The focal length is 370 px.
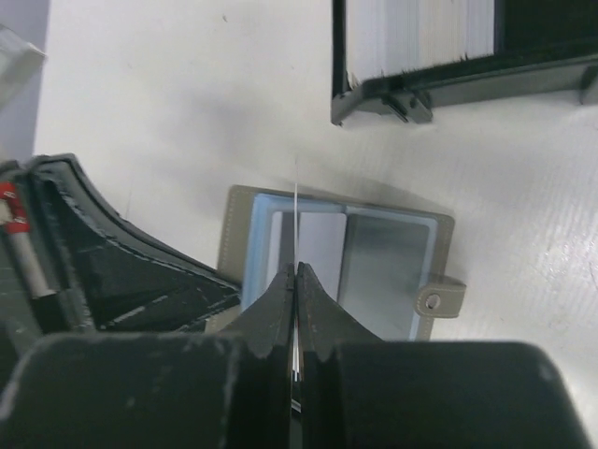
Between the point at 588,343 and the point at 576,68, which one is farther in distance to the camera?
the point at 588,343

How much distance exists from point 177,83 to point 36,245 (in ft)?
0.805

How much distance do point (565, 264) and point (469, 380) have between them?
22.8cm

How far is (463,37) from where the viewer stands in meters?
0.178

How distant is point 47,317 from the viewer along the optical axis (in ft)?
0.539

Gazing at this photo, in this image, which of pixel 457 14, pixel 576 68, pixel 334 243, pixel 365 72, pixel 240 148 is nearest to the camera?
pixel 576 68

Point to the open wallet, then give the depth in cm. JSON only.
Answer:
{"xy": [374, 267], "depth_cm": 25.8}

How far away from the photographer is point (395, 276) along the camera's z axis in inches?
9.87

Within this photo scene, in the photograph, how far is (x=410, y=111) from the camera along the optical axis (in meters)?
0.211

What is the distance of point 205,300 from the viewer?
0.212m

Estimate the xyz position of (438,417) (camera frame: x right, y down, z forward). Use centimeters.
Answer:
(1.2, 1.6, 3.0)

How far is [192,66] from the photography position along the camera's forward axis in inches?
13.53

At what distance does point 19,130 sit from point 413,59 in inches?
20.15

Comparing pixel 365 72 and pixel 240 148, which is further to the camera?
pixel 240 148

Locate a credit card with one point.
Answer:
(297,218)

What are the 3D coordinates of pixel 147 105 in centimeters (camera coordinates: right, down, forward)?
(-15.3, -12.4, 37.4)

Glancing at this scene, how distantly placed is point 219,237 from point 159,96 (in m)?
0.156

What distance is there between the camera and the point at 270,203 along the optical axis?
0.639 feet

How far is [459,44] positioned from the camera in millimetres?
179
